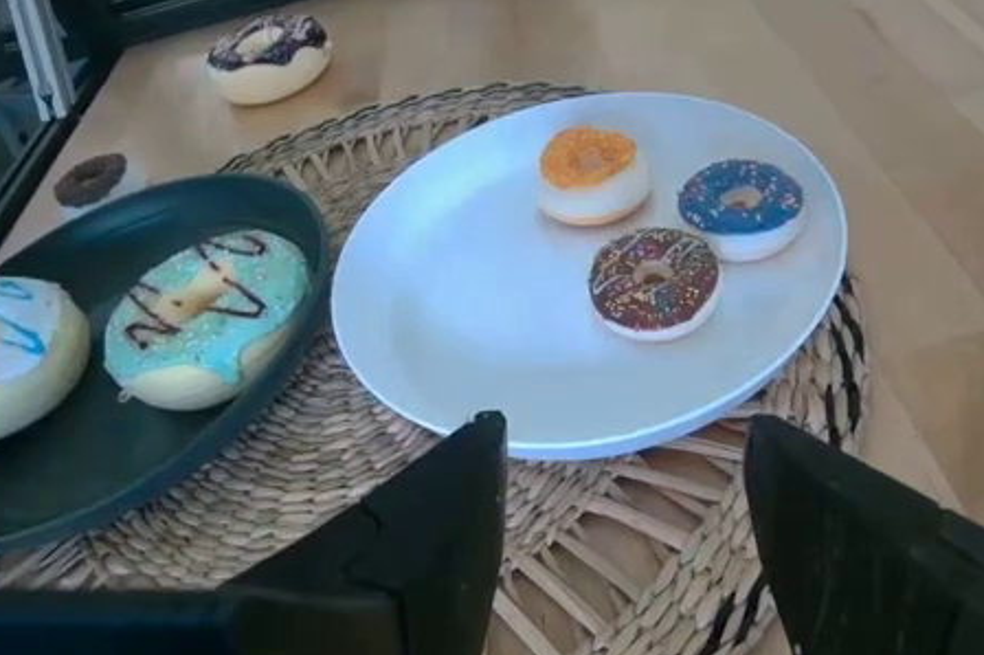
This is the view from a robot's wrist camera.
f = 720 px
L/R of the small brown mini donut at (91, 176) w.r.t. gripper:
Left.
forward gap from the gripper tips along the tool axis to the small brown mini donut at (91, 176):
31.7 cm.
